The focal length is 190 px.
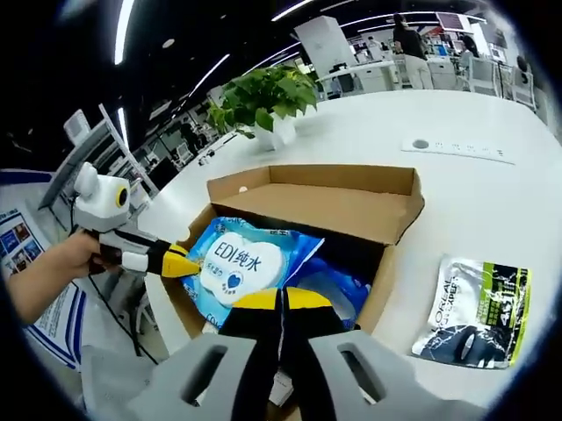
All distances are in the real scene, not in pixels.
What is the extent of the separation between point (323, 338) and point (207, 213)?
292 millimetres

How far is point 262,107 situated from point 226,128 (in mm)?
162

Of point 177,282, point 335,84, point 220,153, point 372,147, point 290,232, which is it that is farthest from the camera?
point 335,84

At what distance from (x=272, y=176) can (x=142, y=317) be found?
2168 mm

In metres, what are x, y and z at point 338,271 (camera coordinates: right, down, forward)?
(0.051, 0.058, 0.155)

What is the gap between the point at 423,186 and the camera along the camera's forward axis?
0.758ft

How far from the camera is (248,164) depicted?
25.29 inches

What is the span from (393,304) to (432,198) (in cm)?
16.7

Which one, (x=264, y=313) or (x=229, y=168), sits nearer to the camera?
(x=264, y=313)

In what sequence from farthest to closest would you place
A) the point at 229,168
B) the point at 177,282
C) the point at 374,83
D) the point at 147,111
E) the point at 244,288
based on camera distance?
the point at 147,111, the point at 374,83, the point at 229,168, the point at 177,282, the point at 244,288

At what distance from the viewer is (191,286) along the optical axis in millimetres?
176

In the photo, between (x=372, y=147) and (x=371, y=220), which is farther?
(x=372, y=147)

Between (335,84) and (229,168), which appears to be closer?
(229,168)

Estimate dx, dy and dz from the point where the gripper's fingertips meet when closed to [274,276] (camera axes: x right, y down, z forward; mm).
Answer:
(-17, 1, 14)

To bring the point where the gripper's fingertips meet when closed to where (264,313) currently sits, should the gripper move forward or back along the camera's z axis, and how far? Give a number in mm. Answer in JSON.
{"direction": "back", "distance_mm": 53}

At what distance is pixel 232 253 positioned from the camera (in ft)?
0.598

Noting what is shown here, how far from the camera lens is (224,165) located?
793 mm

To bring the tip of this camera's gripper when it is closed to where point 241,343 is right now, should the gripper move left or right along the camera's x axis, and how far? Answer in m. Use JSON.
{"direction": "left", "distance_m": 0.026}

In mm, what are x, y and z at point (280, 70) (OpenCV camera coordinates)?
(-4, -425, 461)

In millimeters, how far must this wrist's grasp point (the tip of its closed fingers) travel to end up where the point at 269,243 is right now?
55

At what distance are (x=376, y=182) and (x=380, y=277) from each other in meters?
0.185

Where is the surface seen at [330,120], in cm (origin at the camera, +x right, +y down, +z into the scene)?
(18.0, -32.2, 61.6)

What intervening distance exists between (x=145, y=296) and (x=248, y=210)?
204.0cm

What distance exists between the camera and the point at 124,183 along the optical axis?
0.163 m

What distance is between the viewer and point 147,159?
4.941 m

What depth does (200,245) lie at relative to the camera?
21.5 cm

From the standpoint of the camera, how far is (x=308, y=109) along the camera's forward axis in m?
0.901
